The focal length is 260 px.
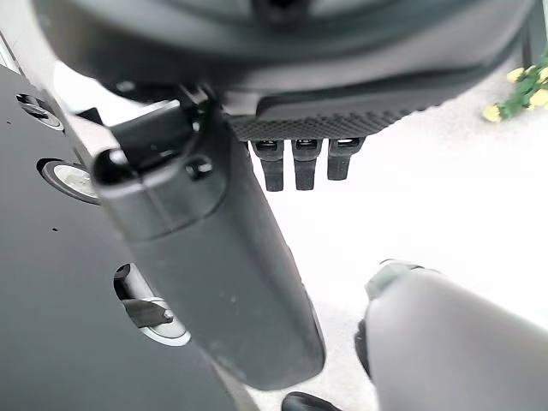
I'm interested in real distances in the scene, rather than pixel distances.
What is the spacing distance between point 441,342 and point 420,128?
0.456 metres

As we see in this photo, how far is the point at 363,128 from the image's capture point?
0.082m

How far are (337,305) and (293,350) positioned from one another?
1.505ft

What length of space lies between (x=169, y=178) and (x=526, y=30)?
633mm

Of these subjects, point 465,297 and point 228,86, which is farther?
point 465,297

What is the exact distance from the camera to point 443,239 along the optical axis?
444 millimetres

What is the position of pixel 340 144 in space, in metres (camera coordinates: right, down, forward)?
(0.033, -0.034, 0.129)

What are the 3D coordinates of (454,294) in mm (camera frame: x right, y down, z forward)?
(115, 53, 164)

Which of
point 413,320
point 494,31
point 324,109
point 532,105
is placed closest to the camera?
point 494,31

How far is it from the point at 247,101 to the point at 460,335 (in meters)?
0.162

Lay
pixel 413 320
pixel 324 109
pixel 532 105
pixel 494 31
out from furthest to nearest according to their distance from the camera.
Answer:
pixel 532 105, pixel 413 320, pixel 324 109, pixel 494 31

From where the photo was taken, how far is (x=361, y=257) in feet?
1.598

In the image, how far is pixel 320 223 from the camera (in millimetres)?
526

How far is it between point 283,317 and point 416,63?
0.199 feet

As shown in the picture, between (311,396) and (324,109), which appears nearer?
(324,109)

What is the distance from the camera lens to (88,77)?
47mm

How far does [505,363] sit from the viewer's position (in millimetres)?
118

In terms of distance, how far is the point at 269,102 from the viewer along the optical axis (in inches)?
2.37

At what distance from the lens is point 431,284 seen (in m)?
0.178

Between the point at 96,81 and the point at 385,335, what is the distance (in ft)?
0.599

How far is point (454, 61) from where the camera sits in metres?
0.047

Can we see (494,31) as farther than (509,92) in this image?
No

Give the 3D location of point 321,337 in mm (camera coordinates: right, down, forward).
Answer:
(15, 39, 81)
